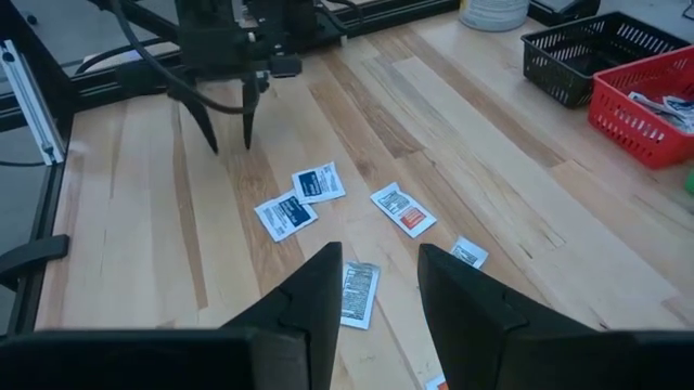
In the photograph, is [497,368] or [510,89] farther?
[510,89]

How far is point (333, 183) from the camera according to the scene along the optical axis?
0.38 m

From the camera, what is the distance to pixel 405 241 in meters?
0.32

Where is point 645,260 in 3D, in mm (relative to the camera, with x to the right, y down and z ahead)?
(251, 54, 293)

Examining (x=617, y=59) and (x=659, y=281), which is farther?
(x=617, y=59)

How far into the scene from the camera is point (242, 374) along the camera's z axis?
0.04m

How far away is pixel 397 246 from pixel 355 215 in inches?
2.12

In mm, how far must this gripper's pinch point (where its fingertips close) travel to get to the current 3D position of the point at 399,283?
200

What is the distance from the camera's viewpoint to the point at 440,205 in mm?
348

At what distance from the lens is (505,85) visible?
46.8 centimetres

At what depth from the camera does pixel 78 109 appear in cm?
50.6

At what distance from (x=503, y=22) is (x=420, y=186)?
364mm

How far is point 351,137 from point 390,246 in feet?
0.52

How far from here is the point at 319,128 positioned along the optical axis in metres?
0.44

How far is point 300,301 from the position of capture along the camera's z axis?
2.68 inches

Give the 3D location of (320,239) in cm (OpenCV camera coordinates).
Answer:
(-2.6, 4.2, 33.2)

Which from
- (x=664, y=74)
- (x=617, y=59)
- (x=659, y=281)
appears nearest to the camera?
(x=659, y=281)

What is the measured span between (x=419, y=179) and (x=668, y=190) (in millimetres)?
238

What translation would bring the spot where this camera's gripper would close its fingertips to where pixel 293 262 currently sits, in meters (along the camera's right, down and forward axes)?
(-0.060, 0.042, 0.210)

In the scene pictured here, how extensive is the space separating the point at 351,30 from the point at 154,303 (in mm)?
491

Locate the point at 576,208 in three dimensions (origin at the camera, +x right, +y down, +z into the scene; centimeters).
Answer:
(21.7, 1.2, 33.2)

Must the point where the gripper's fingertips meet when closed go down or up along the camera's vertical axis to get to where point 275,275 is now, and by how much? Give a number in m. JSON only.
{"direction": "down", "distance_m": 0.052}

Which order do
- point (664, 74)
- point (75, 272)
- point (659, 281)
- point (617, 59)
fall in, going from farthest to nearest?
point (617, 59) → point (664, 74) → point (75, 272) → point (659, 281)

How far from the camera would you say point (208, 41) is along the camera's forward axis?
1.130 feet

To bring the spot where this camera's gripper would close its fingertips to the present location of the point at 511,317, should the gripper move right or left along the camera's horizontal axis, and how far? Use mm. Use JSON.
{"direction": "right", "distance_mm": 18}

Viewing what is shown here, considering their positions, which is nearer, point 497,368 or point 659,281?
point 497,368

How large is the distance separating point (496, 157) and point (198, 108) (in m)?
0.33
